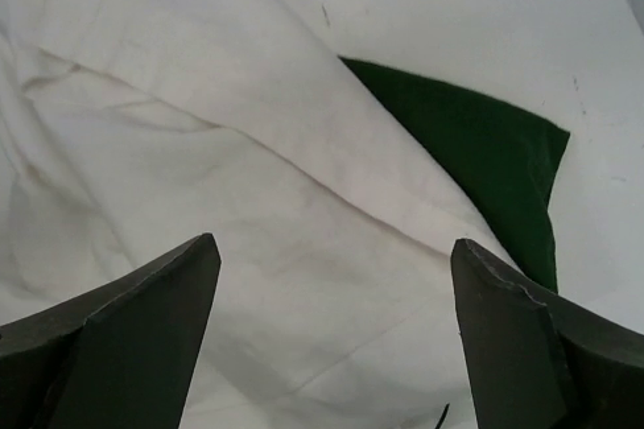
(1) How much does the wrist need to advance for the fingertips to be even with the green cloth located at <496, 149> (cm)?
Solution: 13.8 cm
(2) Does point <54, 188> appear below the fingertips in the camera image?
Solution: no
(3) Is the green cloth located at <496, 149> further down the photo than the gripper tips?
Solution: no
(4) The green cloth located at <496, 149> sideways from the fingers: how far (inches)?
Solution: 3.6 in right
